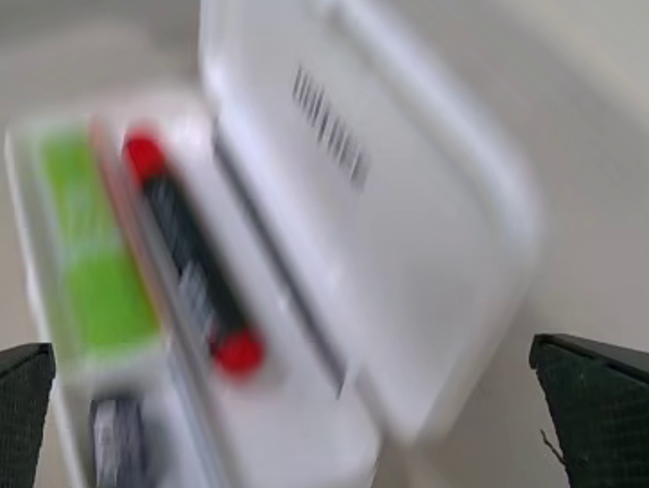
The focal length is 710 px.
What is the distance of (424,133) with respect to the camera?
158 millimetres

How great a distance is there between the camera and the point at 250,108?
253mm

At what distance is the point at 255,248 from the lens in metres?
0.242

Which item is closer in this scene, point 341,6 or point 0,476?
point 0,476

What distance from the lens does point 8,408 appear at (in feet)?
0.258

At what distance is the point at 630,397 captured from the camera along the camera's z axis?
3.26 inches

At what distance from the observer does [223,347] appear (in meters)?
0.196

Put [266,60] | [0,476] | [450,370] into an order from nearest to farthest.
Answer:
[0,476] < [450,370] < [266,60]

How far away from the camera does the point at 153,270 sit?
0.731 ft

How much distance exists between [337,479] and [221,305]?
0.060 m

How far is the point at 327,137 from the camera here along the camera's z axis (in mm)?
203

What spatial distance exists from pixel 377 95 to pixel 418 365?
6.5 centimetres

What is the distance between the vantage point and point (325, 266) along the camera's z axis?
0.702 feet

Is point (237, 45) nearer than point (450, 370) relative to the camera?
No

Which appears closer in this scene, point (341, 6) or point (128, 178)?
point (341, 6)

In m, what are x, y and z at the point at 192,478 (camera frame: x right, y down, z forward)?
(-0.034, 0.061, 0.178)

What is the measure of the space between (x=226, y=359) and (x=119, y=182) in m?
0.090

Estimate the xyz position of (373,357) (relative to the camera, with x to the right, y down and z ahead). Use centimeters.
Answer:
(1.3, 3.1, 19.1)

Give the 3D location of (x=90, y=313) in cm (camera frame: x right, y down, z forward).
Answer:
(-6.9, 2.0, 20.3)

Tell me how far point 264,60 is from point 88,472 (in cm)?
14.1

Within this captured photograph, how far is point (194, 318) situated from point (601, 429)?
0.140m

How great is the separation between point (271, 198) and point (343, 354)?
65 mm

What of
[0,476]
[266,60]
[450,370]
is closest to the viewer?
[0,476]
